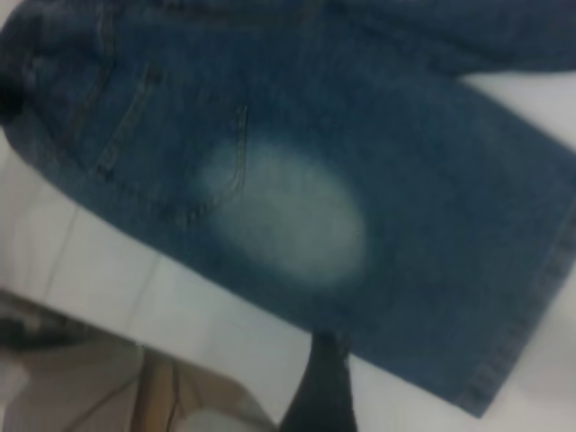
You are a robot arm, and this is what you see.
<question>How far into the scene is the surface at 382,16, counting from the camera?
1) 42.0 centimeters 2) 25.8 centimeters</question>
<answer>1)</answer>
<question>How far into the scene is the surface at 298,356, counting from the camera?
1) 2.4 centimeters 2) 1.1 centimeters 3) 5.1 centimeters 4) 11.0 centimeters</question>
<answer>4)</answer>
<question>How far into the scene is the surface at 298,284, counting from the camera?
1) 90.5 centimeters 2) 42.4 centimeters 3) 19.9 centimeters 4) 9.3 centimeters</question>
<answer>2)</answer>
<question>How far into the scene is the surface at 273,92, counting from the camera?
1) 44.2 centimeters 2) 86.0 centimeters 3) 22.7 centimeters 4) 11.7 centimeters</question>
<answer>1)</answer>
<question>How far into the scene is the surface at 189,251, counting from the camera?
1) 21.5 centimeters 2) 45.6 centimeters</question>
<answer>2)</answer>
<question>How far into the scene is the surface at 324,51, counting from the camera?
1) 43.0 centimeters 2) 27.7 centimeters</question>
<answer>1)</answer>
